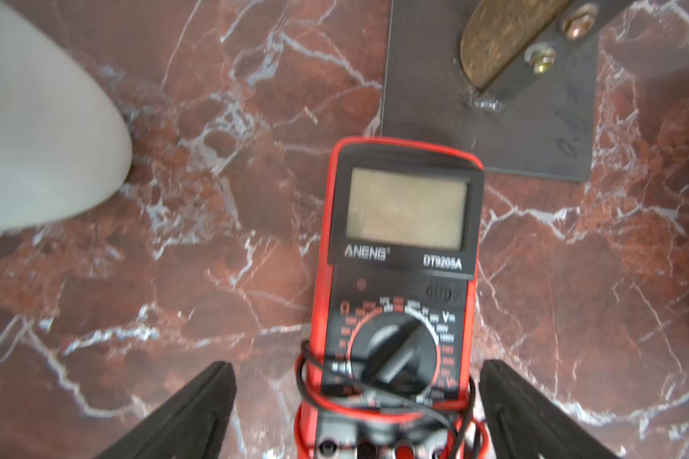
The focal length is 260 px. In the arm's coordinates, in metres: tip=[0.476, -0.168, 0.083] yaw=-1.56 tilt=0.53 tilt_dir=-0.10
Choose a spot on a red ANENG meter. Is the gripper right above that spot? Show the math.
Red ANENG meter: at (387, 389)
Where the gripper would land: (351, 339)
Gap right in the image ≈ 0.017 m
Gap up in the image ≈ -0.022 m
Image right, in the arm's axes = (cos(yaw), sin(yaw)) = (cos(-1.56), sin(-1.56)) = (0.011, -1.000)
Image up, in the arm's axes = (-sin(yaw), cos(yaw)) = (1.000, 0.011)
Move = gap right * image right + gap up * image up = 0.017 * (0.011, -1.000) + (-0.022) * (1.000, 0.011) = (-0.022, -0.017) m
Target = tip + move = (0.476, -0.168) + (-0.022, -0.017) = (0.454, -0.185) m
Distance to move = sqrt((-0.022)^2 + (-0.017)^2) = 0.028 m
Lined up (within 0.02 m)? 0.028 >= 0.02, so no
